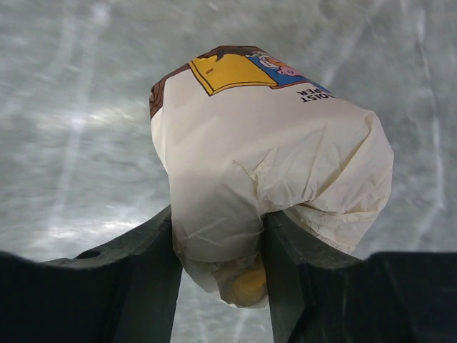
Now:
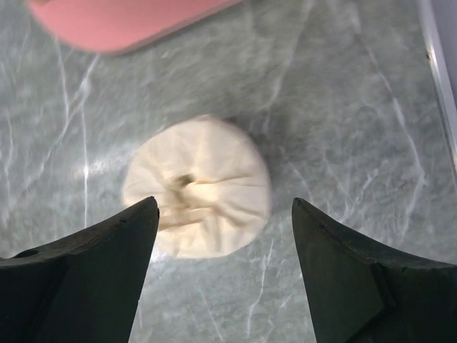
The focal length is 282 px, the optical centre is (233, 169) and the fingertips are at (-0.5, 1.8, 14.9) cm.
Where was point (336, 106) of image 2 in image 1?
[381, 113]
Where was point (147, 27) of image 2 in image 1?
out of view
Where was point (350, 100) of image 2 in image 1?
[396, 110]
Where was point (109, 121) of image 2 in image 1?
[125, 67]
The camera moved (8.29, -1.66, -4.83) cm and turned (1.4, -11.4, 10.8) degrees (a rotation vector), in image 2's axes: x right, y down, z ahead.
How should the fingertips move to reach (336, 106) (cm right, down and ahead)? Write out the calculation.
Same point in image 1: (381, 113)
Lens distortion: small
Corrected for the turn = (381, 113) rotated by (-1.4, 11.4, -10.8) degrees = (445, 77)
Parallax in x = 445 - 336 = 109 px
Pixels from centre = 445 - 233 = 212 px
Depth = (focal length * move right - pixels from centre * move ahead) / parallax = (282 * 8.29 - 212 * (-4.83)) / 109 = (2337.78 - (-1023.96)) / 109 = 3361.74 / 109 = 30.8 cm
Right of the camera = (x - centre x) * depth / focal length = (336 - 233) * 30.8 / 282 = 11.2 cm
Down from the camera = (y - centre y) * depth / focal length = (106 - 169) * 30.8 / 282 = -6.9 cm
From the fingertips = (right, down, depth) - fingertips = (11.2, -6.9, 30.8) - (-0.5, 1.8, 14.9) = (11.7, -8.7, 15.9) cm
If I closed now, would that point be between the fingertips? no
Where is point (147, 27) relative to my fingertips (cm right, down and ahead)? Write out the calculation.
Same point in image 1: out of view, so can't triangulate
Depth ≈ 28.4 cm
Right of the camera ≈ -8.8 cm
Down from the camera ≈ -14.5 cm
From the fingertips = (right, down, depth) - fingertips = (-8.8, -14.5, 28.4) - (-0.5, 1.8, 14.9) = (-8.3, -16.3, 13.5) cm
If I closed now, would that point be between the fingertips? no
